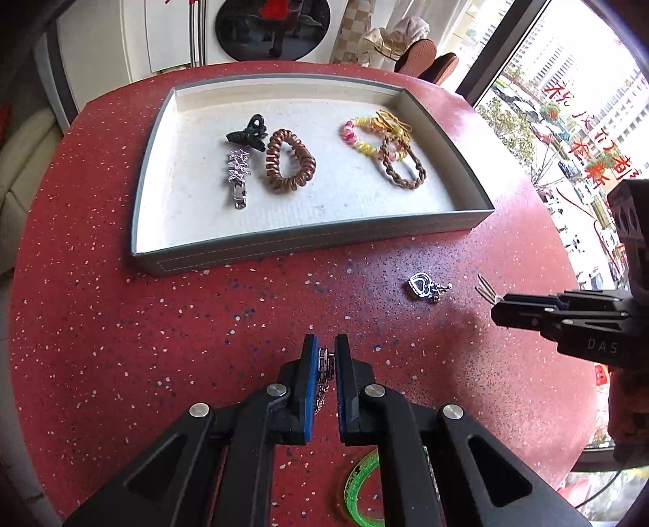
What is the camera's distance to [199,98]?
19.3cm

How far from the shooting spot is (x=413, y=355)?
0.530ft

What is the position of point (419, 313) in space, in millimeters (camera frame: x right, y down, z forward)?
(68, 27, 174)

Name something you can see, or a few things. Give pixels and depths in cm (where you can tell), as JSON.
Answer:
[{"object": "green bangle", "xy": [361, 491]}, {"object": "small silver rhinestone clip", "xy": [323, 371]}, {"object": "grey tray", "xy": [308, 243], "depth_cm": 15.9}, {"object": "braided brown bracelet", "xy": [404, 166]}, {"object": "copper spiral hair tie", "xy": [289, 160]}, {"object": "beaded bracelet", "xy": [365, 136]}]

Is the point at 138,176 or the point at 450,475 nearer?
the point at 450,475

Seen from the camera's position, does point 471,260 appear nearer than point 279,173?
No

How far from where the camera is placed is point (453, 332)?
0.574 ft

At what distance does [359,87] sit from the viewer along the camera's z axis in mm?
241

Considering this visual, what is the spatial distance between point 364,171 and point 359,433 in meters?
0.202

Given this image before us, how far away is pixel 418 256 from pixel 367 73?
35.6 cm

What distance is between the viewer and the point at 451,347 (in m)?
0.170

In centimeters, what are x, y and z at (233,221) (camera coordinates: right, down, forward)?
(-6.6, -3.9, 16.4)

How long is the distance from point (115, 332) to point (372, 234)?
0.194 metres

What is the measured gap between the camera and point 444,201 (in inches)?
8.70

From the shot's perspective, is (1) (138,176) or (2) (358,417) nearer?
(2) (358,417)

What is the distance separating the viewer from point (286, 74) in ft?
0.671

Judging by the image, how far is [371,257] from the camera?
18.2 centimetres
